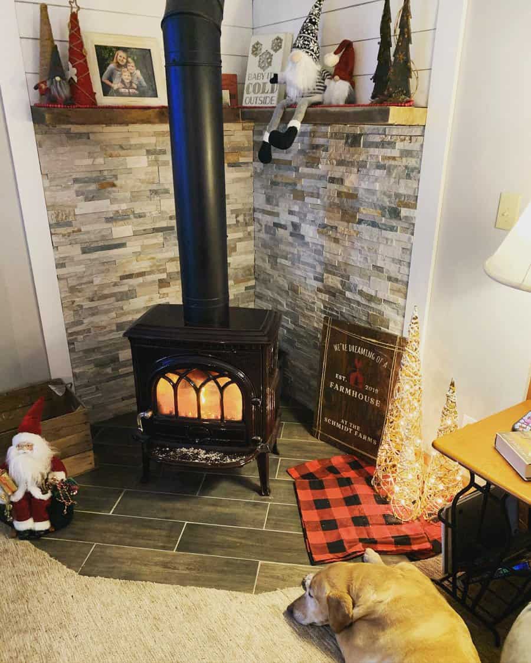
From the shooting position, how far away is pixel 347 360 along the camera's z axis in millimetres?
2408

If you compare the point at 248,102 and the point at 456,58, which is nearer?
the point at 456,58

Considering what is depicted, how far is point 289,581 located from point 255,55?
2322mm

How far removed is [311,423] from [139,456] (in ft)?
2.89

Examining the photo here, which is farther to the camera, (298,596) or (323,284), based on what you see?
(323,284)

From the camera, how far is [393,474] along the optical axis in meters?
2.14

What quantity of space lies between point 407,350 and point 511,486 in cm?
76

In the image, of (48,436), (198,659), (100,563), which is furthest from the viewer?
(48,436)

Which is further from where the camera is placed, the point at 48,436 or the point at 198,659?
the point at 48,436

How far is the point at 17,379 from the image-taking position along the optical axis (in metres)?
2.46

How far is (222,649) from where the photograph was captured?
159 centimetres

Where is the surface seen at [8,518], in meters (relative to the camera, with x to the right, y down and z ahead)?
(-0.97, 0.71, 1.96)

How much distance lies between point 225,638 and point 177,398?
87 centimetres

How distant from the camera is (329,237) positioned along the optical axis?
2.45 meters

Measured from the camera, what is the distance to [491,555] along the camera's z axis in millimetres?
1632

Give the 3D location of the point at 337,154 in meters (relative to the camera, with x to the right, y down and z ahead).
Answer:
(0.31, -0.78, 2.27)

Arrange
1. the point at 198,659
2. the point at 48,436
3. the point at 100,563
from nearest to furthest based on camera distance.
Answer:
the point at 198,659 < the point at 100,563 < the point at 48,436

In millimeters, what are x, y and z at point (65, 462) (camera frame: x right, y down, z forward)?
(-880, 579, 2285)

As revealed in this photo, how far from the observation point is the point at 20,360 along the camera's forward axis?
245 centimetres

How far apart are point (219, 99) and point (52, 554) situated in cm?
178

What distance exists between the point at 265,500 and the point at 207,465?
321 millimetres

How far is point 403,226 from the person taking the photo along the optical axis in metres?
2.09

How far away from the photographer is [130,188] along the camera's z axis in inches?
97.1
